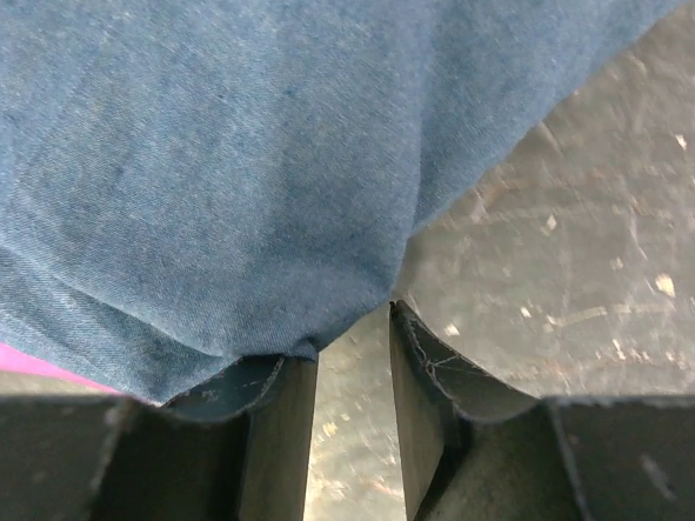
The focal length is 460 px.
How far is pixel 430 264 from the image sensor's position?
0.15 meters

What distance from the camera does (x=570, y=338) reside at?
0.539 feet

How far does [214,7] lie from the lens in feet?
0.36

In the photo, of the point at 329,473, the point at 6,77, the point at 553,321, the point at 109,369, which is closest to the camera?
the point at 6,77

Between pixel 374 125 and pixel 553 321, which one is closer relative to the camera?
pixel 374 125

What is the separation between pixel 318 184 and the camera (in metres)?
0.12

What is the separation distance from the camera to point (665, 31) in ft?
0.42

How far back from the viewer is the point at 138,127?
11.9 cm

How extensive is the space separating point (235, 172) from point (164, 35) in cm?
3.6

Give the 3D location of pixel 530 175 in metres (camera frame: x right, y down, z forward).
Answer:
(0.057, -0.026, 0.140)

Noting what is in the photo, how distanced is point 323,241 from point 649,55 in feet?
0.35

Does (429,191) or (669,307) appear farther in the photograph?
(669,307)

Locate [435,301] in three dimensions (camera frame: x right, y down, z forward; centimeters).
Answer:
(3.0, 1.4, 15.5)

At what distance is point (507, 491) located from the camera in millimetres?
44

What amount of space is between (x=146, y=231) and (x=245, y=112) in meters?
0.04

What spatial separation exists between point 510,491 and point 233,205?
0.329ft

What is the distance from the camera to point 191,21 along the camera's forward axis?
0.366ft

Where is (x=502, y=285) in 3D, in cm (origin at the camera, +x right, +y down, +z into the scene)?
(5.3, 0.8, 15.4)

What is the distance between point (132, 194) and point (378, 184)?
6.5 cm

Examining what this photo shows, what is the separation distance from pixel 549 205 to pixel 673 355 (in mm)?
85

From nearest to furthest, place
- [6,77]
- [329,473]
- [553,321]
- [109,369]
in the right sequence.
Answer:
[6,77]
[109,369]
[553,321]
[329,473]

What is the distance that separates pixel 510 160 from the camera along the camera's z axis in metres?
0.14
